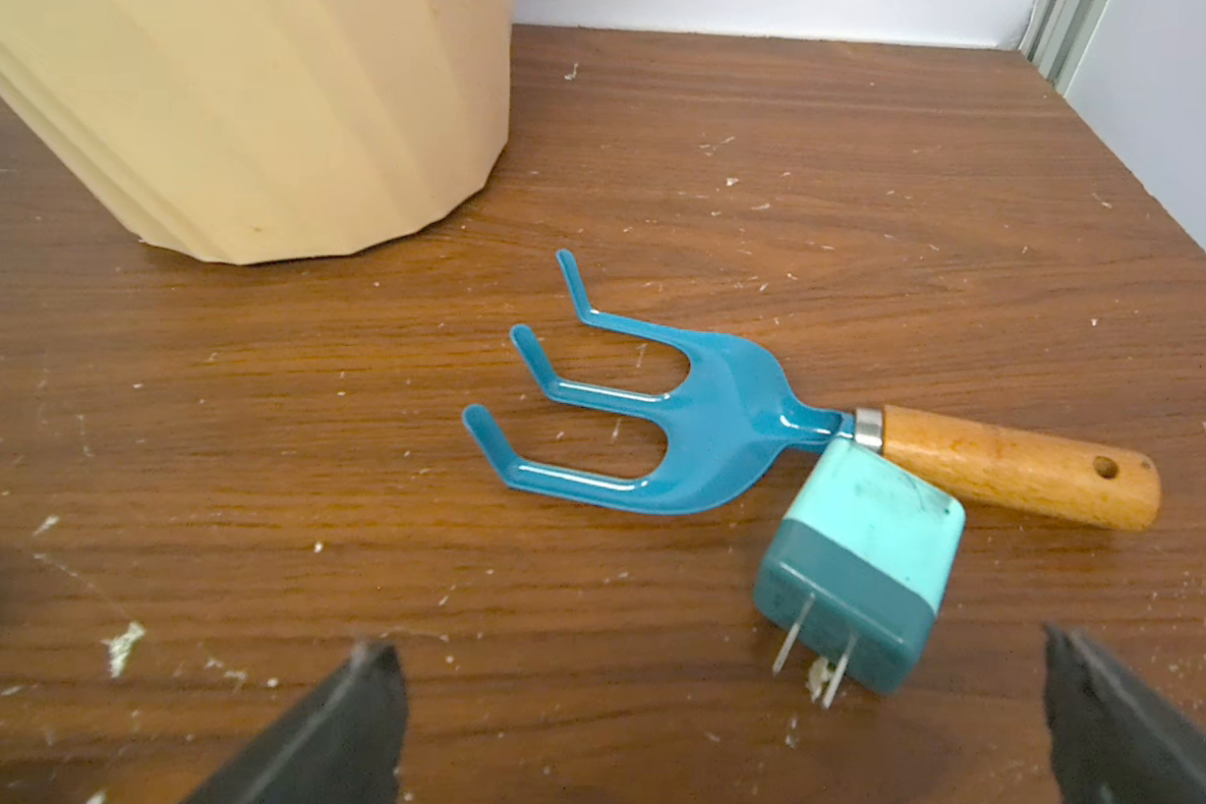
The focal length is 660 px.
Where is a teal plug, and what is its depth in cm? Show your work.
Pixel: (854, 569)
Edge pixels: (819, 653), (908, 474)
Size in the image = sqrt((908 - 819)^2 + (653 - 474)^2) = 200 px
Actual size: about 4.8 cm
Depth = focal length * actual size / size in the image = 660 * 4.8 / 200 = 15.8 cm
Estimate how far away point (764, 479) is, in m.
0.20
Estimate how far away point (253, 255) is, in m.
0.25
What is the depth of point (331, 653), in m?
0.16
